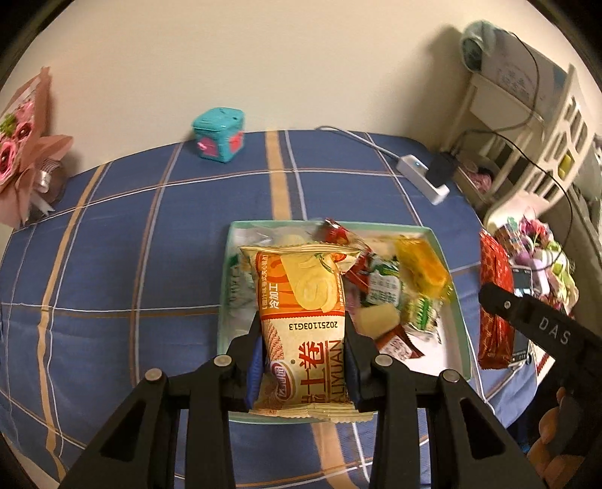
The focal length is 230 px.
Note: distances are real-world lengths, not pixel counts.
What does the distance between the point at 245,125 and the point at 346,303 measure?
0.434 m

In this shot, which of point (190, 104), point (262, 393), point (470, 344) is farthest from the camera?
point (190, 104)

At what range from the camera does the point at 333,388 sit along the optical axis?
0.286 ft

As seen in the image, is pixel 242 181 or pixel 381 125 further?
pixel 381 125

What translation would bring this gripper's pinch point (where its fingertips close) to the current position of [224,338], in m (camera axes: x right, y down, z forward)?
(-0.078, 0.048, 0.090)

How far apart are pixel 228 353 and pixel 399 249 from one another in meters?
0.269

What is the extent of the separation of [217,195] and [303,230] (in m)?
0.166

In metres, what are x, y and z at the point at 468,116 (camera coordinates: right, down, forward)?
(0.460, -0.388, 0.416)

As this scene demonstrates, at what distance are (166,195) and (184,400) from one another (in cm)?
37.2

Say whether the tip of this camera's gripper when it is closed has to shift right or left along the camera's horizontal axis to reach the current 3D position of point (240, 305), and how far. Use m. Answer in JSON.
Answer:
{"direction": "left", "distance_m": 0.063}

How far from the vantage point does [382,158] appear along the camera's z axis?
1.476 feet

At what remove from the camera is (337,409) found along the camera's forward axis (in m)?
0.089

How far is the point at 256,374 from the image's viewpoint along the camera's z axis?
7.9 cm

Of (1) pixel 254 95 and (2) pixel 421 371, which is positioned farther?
(1) pixel 254 95

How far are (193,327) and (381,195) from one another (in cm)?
36.0

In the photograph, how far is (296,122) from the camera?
0.463 metres

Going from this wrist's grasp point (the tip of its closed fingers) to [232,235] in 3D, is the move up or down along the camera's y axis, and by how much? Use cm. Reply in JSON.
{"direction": "up", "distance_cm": 6.4}

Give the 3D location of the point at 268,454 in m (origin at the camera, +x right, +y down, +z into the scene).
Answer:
(-0.033, 0.205, 0.177)

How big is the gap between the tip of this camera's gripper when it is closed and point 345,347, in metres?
0.043

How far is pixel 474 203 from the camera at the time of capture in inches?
17.88

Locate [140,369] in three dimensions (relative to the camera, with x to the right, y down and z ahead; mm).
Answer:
(-191, 132, 204)

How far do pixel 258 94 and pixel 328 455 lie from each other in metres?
0.602

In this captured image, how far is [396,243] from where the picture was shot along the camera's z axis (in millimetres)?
292

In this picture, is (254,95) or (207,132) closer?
(207,132)

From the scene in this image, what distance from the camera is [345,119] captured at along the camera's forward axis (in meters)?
0.473

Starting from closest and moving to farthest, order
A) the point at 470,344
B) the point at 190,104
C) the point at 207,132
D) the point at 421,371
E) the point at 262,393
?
the point at 262,393
the point at 421,371
the point at 470,344
the point at 207,132
the point at 190,104

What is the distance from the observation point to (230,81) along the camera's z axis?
1.140 feet
